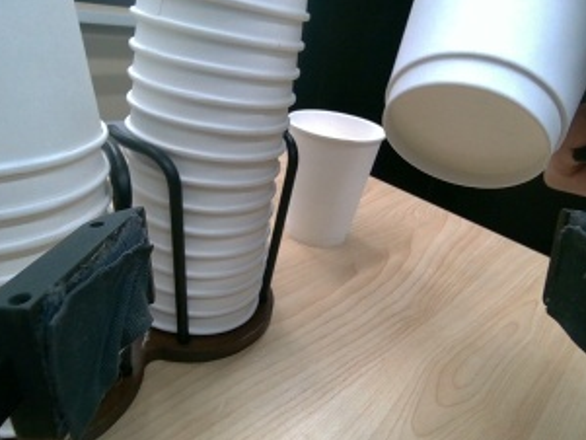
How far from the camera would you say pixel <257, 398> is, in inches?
9 inches
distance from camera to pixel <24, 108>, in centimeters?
14 centimeters
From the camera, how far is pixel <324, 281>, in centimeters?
35 centimeters
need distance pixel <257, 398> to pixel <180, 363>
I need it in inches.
2 inches
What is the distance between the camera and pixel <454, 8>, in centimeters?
13 centimeters
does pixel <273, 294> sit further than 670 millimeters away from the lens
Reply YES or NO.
NO
